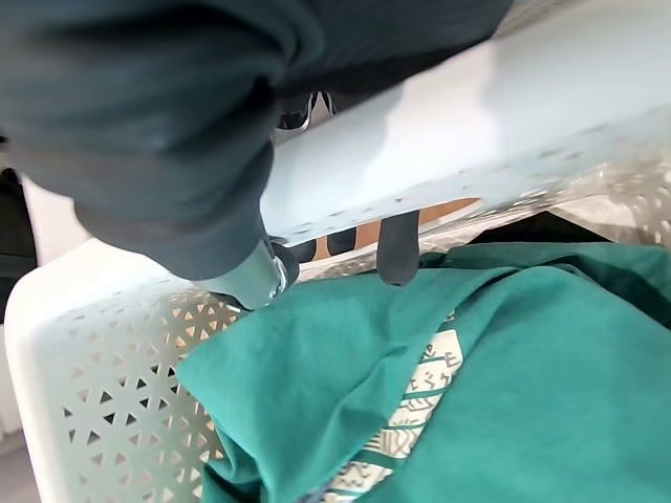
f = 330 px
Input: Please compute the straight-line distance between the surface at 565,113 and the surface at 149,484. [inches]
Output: It comes to 8.5 in.
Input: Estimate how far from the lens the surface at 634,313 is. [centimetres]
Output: The camera is 13.3 cm from the surface at 634,313.
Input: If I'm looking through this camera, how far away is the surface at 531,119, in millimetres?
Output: Maybe 62 mm.
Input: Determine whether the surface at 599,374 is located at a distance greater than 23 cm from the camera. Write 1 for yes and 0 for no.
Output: 0
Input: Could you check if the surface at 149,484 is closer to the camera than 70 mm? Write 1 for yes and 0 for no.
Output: 0
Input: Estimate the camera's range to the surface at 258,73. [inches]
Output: The depth is 1.8 in.
